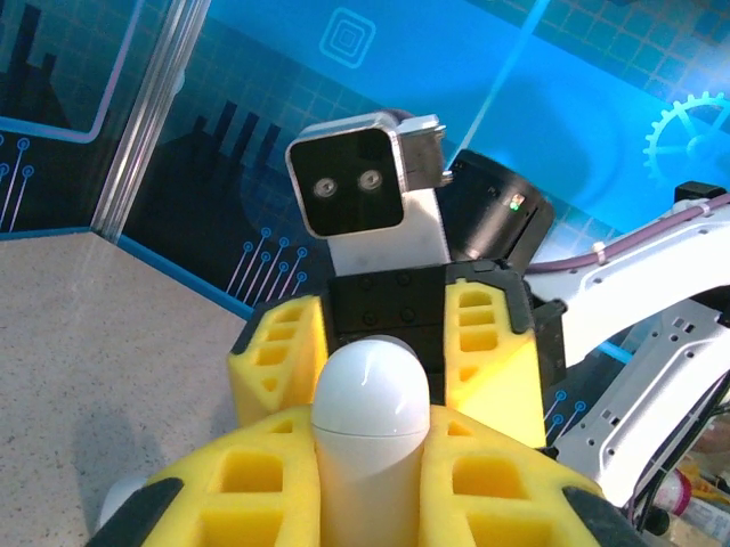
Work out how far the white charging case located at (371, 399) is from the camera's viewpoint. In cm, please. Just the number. 7.1
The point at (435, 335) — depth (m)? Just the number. 0.183
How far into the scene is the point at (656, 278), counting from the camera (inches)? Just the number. 12.2
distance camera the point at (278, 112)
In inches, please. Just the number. 29.2
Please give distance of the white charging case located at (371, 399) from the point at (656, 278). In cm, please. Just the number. 31.5
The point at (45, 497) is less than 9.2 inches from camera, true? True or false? False
